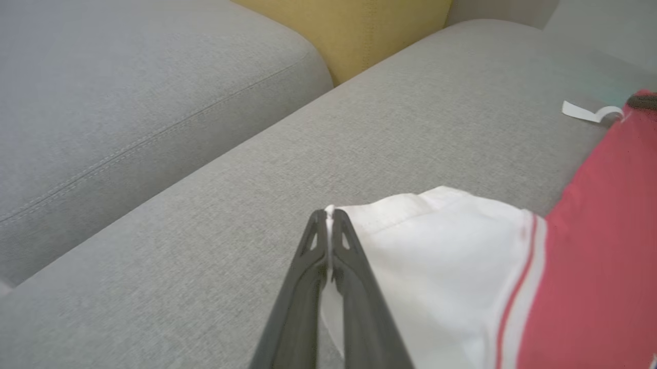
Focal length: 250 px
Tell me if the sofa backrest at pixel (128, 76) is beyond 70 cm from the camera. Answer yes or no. no
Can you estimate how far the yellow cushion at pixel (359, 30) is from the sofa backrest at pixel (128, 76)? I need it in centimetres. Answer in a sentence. The real-world distance between the sofa backrest at pixel (128, 76) and the yellow cushion at pixel (359, 30) is approximately 36.0 cm.
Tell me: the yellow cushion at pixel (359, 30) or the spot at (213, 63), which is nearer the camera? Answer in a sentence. In the comparison between the yellow cushion at pixel (359, 30) and the spot at (213, 63), the closer to the camera is the spot at (213, 63).
